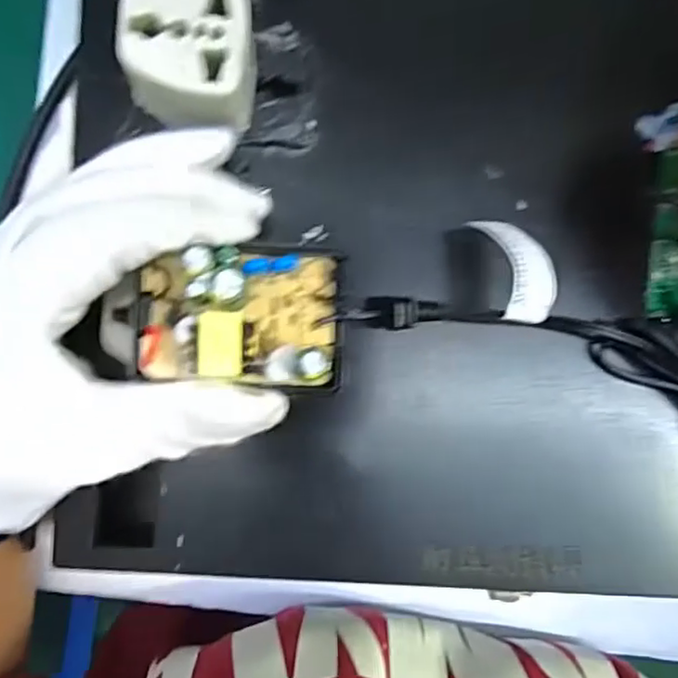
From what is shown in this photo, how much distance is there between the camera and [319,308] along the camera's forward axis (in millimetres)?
171

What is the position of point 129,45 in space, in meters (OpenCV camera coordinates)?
(-0.063, -0.086, 0.187)

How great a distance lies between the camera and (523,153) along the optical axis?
26.1 centimetres

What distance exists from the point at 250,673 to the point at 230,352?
0.132 m

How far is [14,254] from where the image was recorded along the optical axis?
0.508 feet

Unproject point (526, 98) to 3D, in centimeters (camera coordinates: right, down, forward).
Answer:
(7.2, -9.3, 25.6)

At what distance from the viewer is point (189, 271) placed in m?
0.153

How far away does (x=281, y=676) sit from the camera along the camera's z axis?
0.210 m

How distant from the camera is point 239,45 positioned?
191 mm

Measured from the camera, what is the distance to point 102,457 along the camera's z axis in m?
0.170

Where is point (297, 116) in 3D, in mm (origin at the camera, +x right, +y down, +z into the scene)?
(-16, -77, 222)

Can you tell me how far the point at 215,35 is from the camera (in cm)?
19.1

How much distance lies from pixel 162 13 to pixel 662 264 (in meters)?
0.193

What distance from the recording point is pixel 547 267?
0.203 metres

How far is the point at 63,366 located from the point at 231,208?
2.45 inches

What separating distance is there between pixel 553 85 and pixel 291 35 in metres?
0.106
